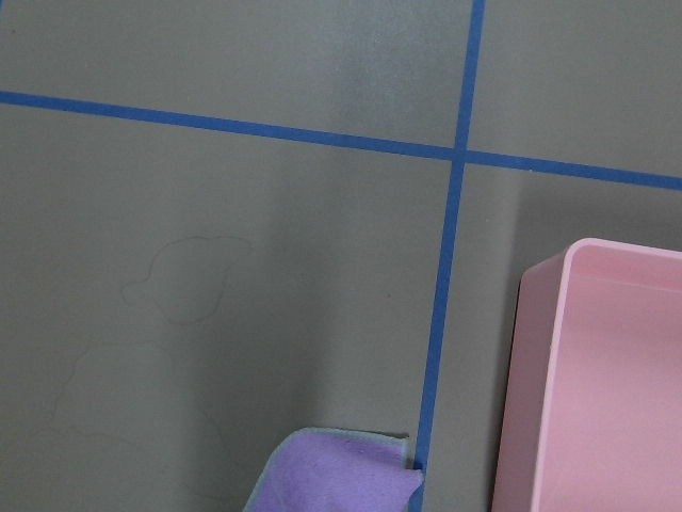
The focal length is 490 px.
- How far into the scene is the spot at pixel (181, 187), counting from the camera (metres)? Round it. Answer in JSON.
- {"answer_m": 0.40}
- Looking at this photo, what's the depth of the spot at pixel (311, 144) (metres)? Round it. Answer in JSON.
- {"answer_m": 0.40}
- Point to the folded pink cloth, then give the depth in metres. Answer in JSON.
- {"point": null, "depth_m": null}
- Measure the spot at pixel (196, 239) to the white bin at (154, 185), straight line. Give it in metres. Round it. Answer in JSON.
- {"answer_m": null}
